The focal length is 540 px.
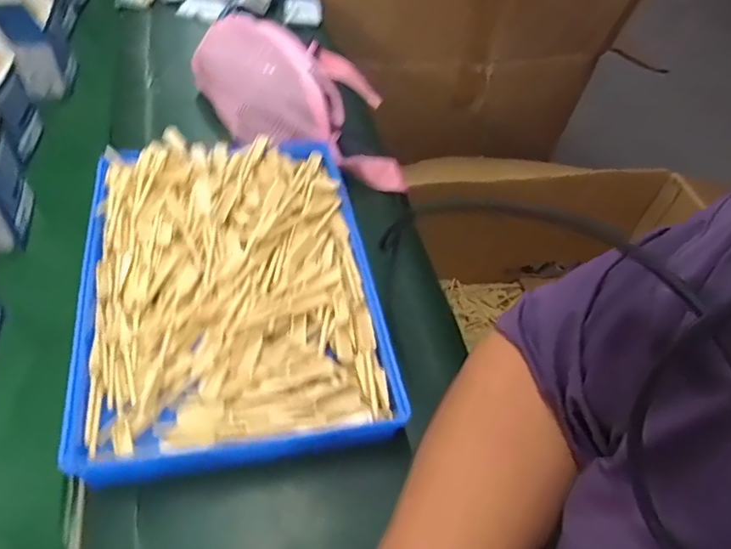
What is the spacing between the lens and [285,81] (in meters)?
0.622

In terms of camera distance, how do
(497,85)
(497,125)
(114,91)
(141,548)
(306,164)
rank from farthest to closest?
(497,125)
(497,85)
(114,91)
(306,164)
(141,548)

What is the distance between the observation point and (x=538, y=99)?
1.286m

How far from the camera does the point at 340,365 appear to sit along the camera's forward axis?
419mm

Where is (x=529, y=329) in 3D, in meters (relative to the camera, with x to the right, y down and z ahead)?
(0.106, 0.036, 0.366)

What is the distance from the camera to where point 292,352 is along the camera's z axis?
16.42 inches

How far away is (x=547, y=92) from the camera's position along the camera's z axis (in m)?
1.262

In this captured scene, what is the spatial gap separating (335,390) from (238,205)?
196 mm

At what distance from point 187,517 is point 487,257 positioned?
0.847 metres

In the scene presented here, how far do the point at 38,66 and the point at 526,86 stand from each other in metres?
0.974

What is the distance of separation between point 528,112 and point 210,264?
1.089 metres

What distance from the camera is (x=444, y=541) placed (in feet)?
1.014

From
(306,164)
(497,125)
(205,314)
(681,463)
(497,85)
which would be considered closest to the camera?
(681,463)

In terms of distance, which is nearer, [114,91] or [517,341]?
[517,341]

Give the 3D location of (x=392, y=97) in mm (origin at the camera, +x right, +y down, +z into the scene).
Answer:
(60, -407, 1260)

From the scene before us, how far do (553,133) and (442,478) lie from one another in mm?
1284

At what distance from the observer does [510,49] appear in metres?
1.095

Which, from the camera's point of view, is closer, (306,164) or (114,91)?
(306,164)

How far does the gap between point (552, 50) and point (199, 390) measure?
102.0 centimetres

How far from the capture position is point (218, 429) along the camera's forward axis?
1.222 feet

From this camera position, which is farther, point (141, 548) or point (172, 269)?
point (172, 269)

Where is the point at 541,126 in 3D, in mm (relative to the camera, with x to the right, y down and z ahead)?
(436, -371, 1405)

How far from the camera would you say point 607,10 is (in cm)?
102.4
